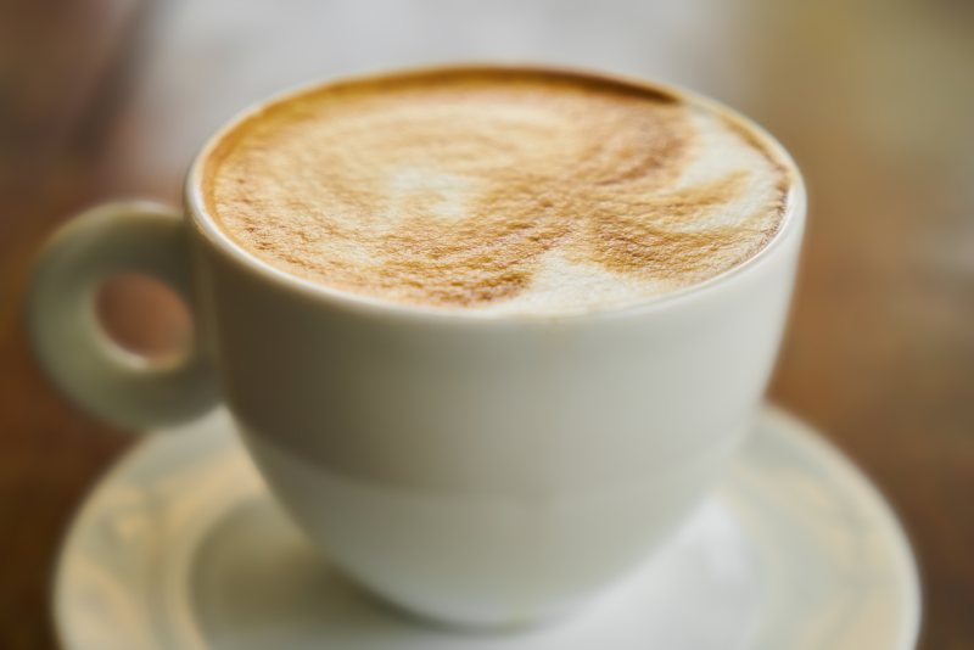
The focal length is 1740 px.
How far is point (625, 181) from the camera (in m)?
0.276
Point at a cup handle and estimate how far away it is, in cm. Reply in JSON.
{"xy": [83, 330], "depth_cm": 29.5}
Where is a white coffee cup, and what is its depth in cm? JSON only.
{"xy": [437, 404], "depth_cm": 24.3}
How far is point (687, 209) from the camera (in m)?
0.267
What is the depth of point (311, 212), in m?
0.268
